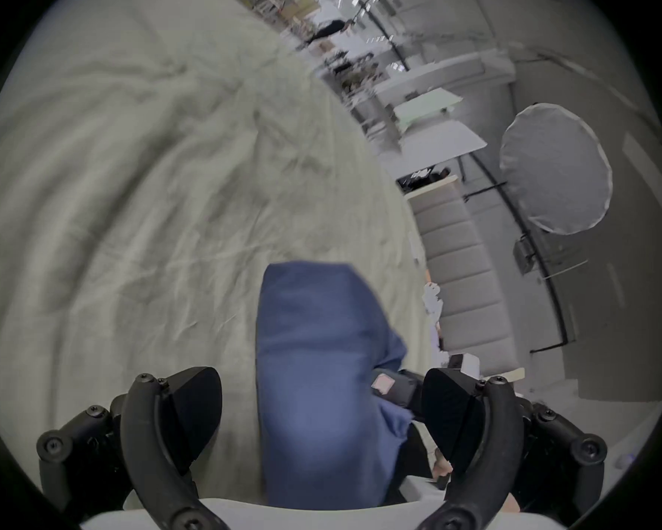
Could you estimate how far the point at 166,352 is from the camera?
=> 72 mm
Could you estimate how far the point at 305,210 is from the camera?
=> 216 mm
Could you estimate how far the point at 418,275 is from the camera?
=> 743 mm
